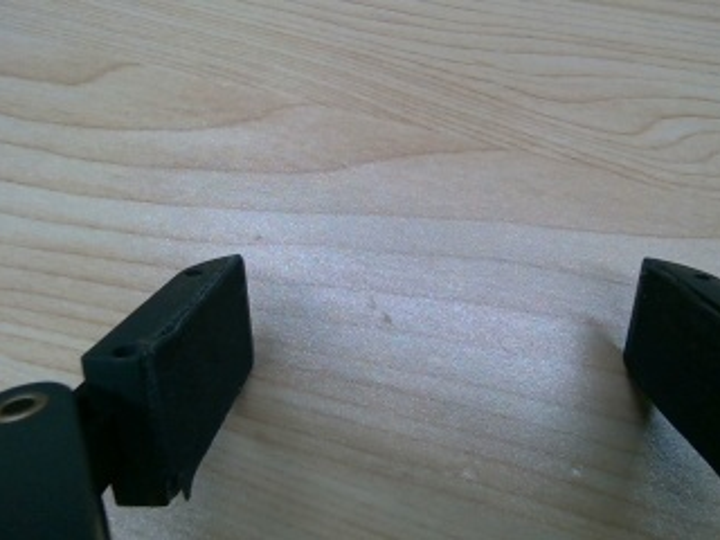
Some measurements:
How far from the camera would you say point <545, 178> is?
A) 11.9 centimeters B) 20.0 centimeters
A
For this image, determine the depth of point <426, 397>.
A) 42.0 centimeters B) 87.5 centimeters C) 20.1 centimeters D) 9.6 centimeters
D
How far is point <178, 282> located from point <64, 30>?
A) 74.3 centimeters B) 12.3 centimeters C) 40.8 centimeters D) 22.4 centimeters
B
